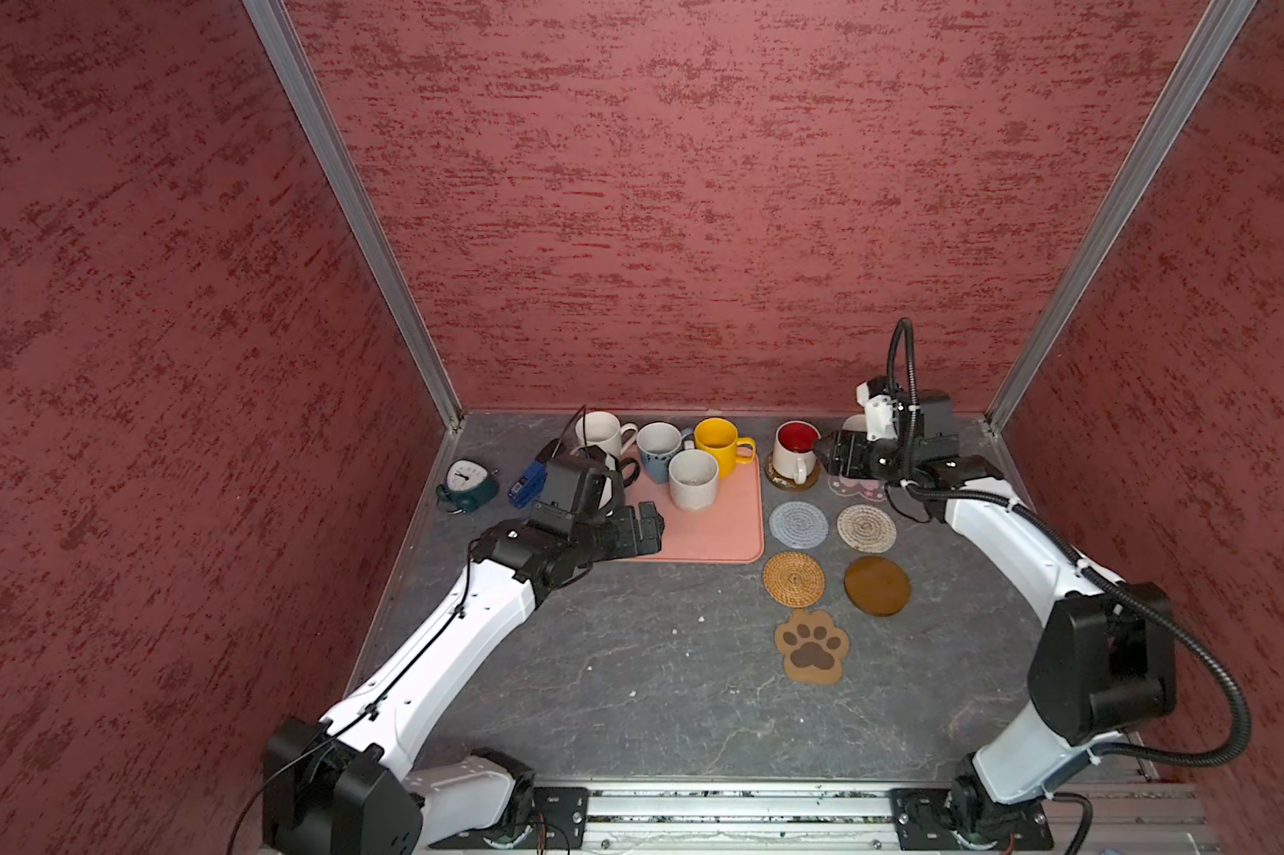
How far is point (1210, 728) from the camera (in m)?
0.752
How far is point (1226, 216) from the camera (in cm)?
73.1
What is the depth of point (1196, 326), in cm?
77.4
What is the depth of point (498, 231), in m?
0.949
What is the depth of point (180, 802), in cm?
62.5
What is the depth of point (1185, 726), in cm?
79.3
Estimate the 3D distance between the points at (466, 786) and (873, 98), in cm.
97.6
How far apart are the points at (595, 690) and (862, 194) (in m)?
0.871
